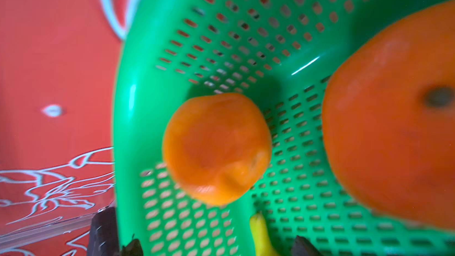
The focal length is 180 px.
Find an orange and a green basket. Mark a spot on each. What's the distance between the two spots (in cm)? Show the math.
Orange: pixel (216, 139), depth ~ 11.0 cm
Green basket: pixel (260, 40), depth ~ 11.0 cm
Offset across the image ~ 6.1 cm
Depth offset = 11.0 - 11.0 = 0.0 cm
Distance = sqrt(offset across the image**2 + depth offset**2) = sqrt(6.1**2 + 0.0**2) = 6.1 cm
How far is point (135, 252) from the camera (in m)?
0.09
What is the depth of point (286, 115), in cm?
13.8
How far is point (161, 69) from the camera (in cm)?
11.8
